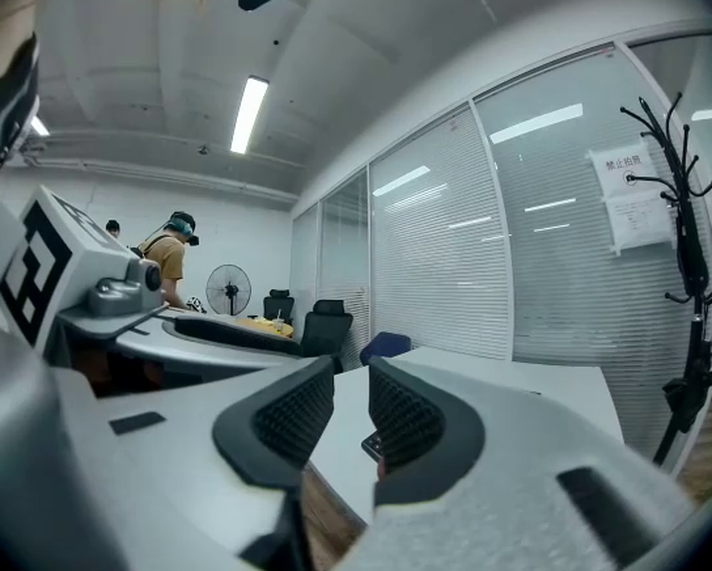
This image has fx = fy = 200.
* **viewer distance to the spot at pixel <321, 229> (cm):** 259
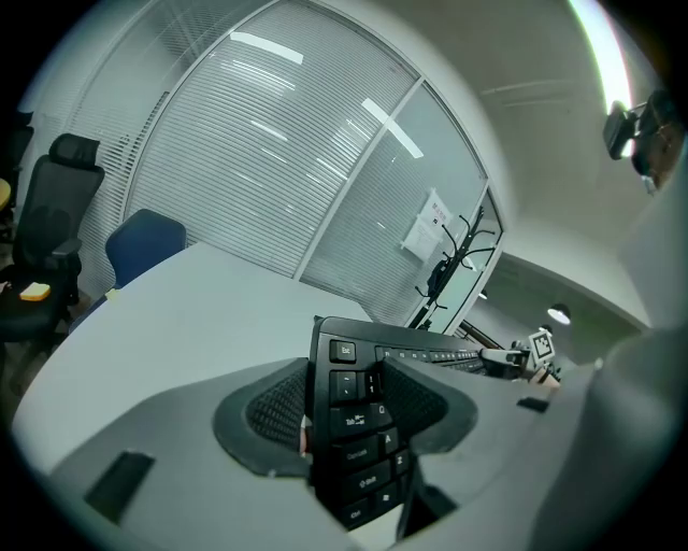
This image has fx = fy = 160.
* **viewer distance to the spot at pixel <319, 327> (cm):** 11
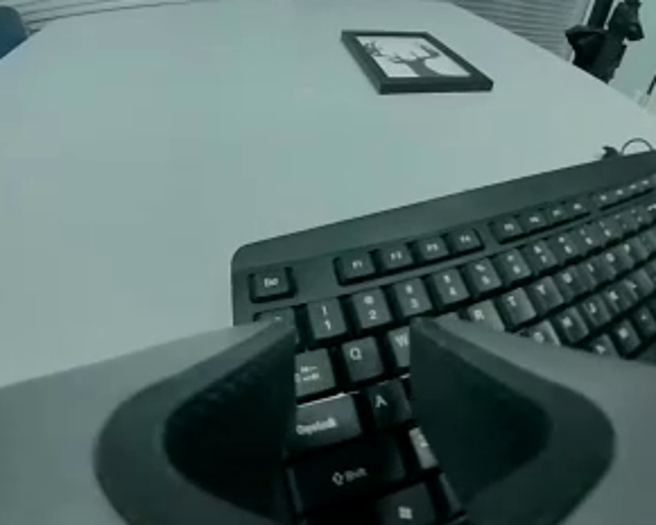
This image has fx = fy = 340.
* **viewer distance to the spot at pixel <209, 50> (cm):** 40
